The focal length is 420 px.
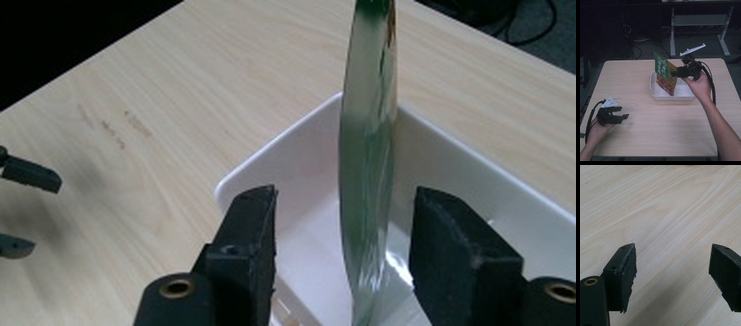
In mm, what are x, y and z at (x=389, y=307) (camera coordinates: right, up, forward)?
(68, -98, 274)

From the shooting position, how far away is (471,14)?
139.2cm

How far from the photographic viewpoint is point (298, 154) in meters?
0.28

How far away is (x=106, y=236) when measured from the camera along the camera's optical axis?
356 mm

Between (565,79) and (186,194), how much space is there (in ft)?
1.15

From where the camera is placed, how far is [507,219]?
0.766 feet

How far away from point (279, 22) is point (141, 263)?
0.30 meters

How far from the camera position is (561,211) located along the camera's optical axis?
20.3cm

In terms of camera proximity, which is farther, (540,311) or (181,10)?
(181,10)

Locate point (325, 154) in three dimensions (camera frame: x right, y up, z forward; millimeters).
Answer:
(27, 6, 301)

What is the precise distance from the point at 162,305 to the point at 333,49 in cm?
41.1

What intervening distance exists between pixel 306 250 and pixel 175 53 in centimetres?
29.4

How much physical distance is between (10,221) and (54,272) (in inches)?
3.27

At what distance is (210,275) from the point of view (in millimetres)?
71

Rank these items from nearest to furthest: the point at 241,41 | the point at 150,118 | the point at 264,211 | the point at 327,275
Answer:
the point at 264,211, the point at 327,275, the point at 150,118, the point at 241,41

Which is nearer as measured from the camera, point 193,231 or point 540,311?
point 540,311

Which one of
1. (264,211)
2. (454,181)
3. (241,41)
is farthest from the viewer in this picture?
(241,41)

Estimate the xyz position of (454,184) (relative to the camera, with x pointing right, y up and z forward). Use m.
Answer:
(0.103, -0.014, 0.256)

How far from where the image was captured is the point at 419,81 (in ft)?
1.30

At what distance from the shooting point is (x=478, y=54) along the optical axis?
404 mm

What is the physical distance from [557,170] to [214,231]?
0.908 ft

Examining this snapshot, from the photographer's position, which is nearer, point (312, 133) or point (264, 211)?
point (264, 211)

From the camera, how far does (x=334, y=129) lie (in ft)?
0.96
